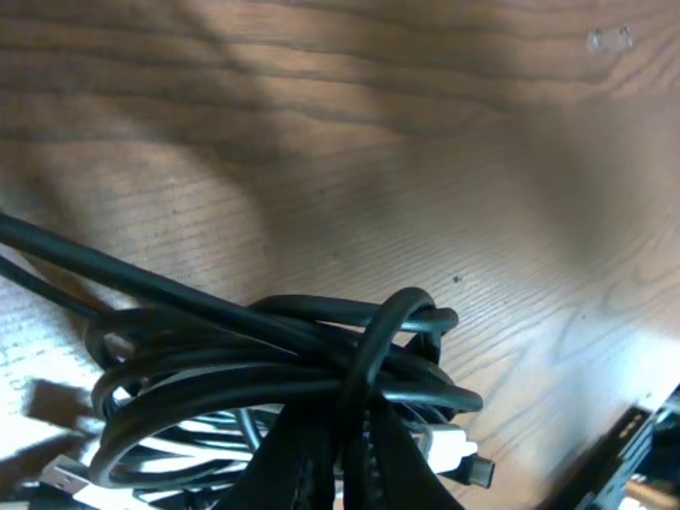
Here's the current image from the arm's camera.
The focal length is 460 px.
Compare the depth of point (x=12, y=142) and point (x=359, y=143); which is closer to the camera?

point (x=12, y=142)

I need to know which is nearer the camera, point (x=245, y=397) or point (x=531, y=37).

point (x=245, y=397)

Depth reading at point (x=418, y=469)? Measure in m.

0.063

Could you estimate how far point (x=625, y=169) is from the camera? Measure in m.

0.431

